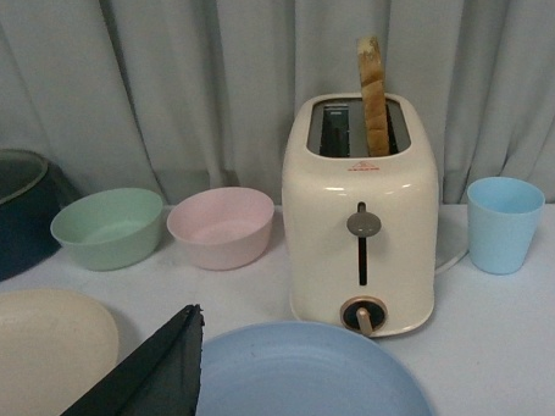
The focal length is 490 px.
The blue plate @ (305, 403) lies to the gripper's left.
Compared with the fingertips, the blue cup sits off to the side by 153 millimetres to the right.
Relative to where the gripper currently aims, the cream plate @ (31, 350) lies 283 millimetres to the left and 259 millimetres down.
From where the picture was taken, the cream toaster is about 353 millimetres away.
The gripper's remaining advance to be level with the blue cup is 320 millimetres.
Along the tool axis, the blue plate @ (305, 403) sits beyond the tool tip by 168 millimetres.
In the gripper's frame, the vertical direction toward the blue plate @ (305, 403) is down.
